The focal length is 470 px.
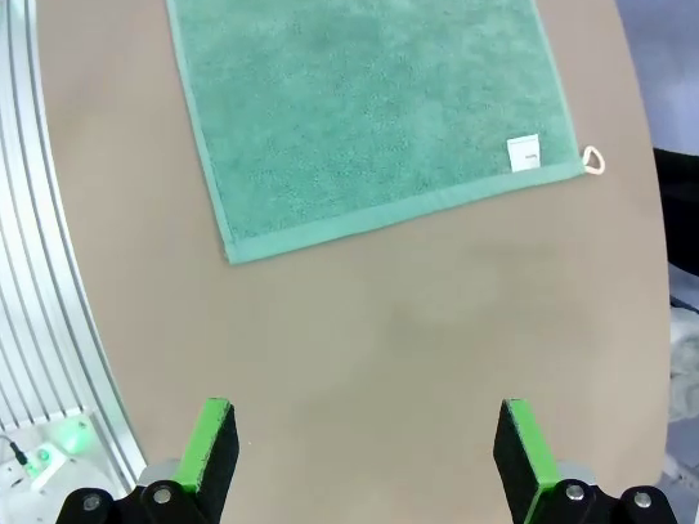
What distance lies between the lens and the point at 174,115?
36.6 cm

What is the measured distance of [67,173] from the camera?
1.170ft

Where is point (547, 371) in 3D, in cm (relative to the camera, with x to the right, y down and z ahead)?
(20.5, 11.1, 44.4)

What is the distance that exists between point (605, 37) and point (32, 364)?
2.586 feet

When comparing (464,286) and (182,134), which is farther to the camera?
(464,286)

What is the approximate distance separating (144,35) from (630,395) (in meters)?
0.636

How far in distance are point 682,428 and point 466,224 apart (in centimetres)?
115.2

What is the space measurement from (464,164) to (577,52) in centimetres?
18.6

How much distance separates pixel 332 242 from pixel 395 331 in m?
0.098

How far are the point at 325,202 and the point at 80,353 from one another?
1.219ft

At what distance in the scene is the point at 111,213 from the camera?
0.367 metres

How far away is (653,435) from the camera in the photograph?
1.595 feet

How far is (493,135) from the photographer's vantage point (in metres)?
0.406

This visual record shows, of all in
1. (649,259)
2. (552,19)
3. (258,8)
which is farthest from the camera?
(649,259)

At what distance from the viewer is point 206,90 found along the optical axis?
1.203 feet

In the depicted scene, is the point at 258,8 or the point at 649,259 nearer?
the point at 258,8

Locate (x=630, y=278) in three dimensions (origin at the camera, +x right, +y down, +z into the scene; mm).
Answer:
(308, 15, 449)

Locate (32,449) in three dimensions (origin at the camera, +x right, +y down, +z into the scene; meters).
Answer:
(-0.422, 0.242, 0.482)

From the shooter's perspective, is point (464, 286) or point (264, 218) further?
point (464, 286)

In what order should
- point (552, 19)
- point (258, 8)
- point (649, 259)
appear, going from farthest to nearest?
point (649, 259) > point (552, 19) > point (258, 8)

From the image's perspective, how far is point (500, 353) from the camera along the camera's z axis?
433 mm

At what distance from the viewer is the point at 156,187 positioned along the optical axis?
37.1cm

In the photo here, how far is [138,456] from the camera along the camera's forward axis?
53.2 centimetres
